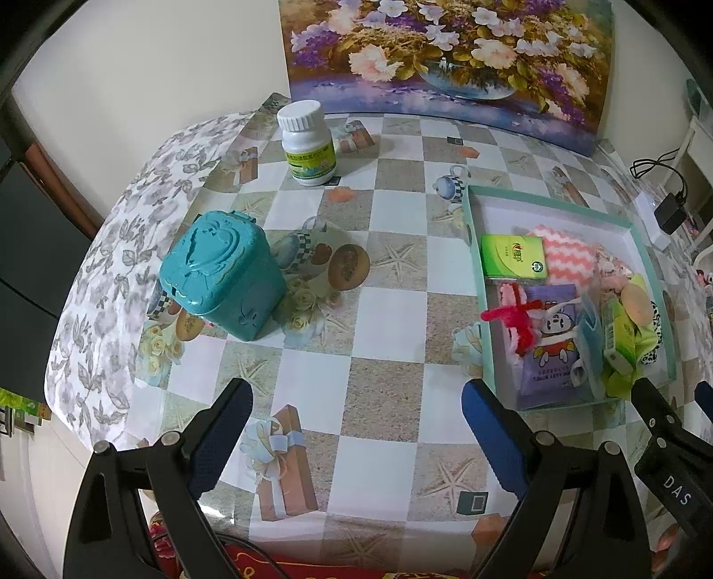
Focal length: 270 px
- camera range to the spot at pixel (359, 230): 0.286 m
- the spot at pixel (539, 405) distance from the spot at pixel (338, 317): 0.201 m
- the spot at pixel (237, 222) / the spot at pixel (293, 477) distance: 0.209 m
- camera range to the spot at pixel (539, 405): 0.186 m
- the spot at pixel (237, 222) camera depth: 0.191 m
